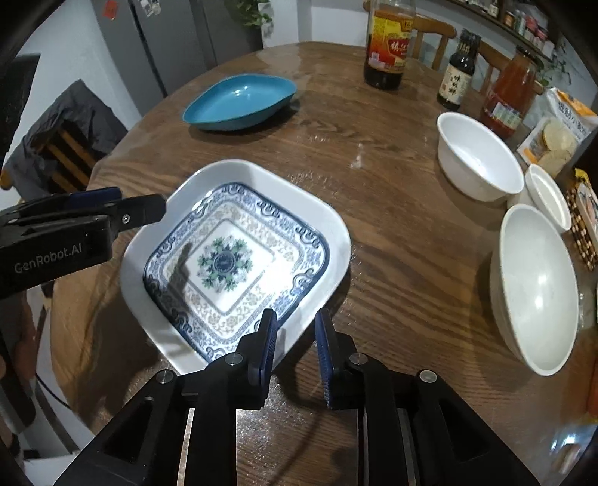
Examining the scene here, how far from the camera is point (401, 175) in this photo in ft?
0.660

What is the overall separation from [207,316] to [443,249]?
0.642ft

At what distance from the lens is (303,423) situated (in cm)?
12.6

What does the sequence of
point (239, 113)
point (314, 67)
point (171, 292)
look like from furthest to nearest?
point (314, 67), point (239, 113), point (171, 292)

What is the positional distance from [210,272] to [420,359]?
0.550 ft

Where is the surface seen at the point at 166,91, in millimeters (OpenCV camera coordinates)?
(-768, -973, 939)

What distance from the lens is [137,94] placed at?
39.10 inches

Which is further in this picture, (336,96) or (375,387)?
(336,96)

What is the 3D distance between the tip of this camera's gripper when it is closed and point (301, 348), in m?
0.031

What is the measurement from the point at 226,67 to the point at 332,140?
343mm

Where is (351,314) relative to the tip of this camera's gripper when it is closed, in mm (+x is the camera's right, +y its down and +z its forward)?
(37, 5, 25)

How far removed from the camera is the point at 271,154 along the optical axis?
216 mm

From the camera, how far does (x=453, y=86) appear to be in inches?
8.73

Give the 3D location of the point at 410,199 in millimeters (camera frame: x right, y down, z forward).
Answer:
(104, -52, 190)

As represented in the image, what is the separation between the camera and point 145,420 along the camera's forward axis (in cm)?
4.7

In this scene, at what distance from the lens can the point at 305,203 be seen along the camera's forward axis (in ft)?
0.535

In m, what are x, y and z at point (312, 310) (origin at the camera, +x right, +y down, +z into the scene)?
(0.010, 0.034, 0.143)

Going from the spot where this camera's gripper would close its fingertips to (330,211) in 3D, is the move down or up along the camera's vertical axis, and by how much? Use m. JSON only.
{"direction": "up", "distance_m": 0.067}

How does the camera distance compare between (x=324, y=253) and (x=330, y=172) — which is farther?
(x=330, y=172)

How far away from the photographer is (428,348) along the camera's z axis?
0.141 metres

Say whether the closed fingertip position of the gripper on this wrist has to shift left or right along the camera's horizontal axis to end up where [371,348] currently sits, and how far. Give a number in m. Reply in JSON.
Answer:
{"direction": "right", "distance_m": 0.050}

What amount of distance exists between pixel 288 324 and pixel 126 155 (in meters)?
0.324

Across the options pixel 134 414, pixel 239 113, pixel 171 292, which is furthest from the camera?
pixel 239 113

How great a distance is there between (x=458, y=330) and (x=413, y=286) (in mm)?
55

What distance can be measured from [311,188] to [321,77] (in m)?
0.252

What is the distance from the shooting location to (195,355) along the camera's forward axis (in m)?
0.139

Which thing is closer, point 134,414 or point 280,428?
point 134,414
